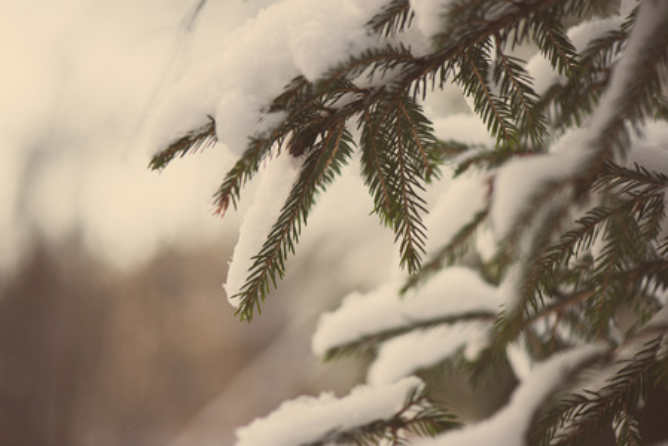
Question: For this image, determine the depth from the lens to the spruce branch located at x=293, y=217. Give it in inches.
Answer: Depth: 13.0 inches.

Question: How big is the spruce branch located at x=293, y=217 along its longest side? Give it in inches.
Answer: Estimated 4.3 inches.

